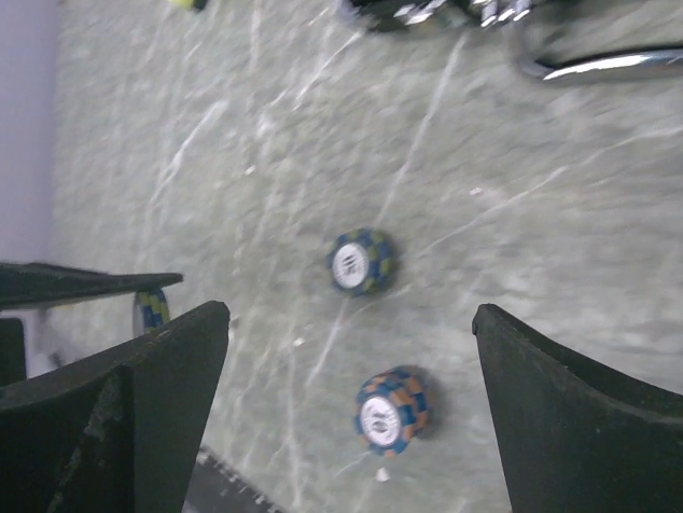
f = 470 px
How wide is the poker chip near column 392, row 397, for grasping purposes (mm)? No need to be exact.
Maybe 48 mm.
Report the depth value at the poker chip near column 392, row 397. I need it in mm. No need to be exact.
The camera is 254 mm from the poker chip near column 392, row 397.
